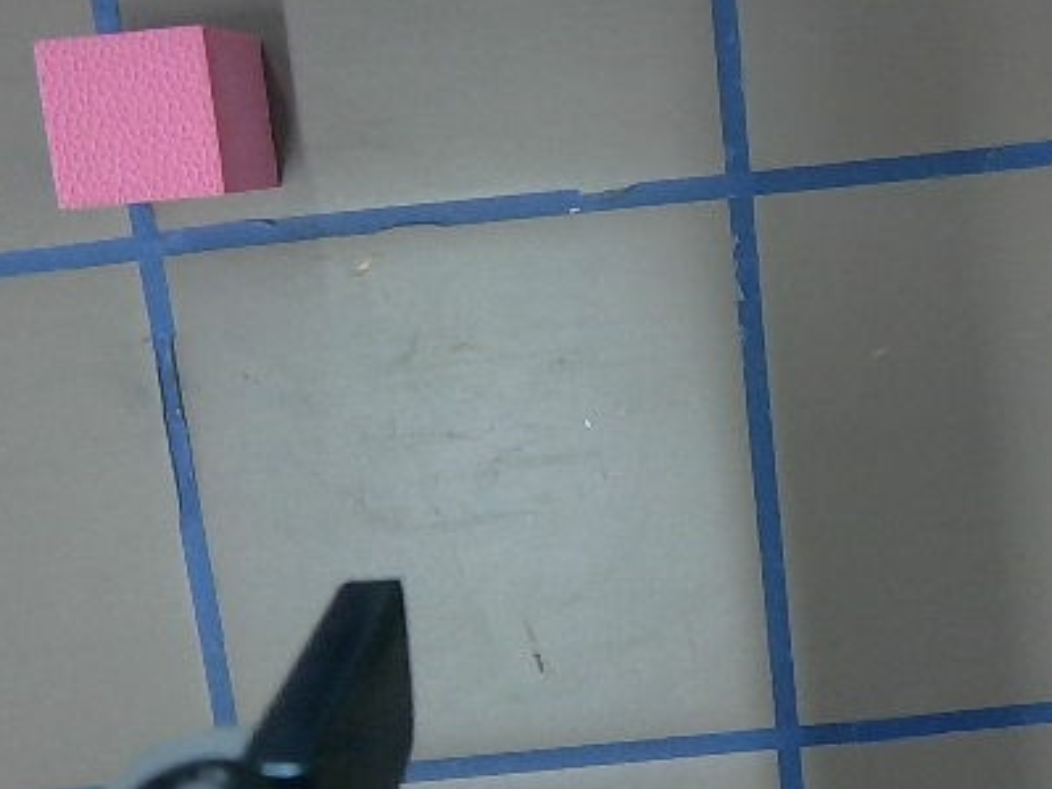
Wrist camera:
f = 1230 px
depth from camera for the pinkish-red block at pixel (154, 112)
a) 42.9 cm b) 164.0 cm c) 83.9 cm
a) 42.9 cm

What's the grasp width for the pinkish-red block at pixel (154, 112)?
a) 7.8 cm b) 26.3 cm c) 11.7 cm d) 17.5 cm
a) 7.8 cm

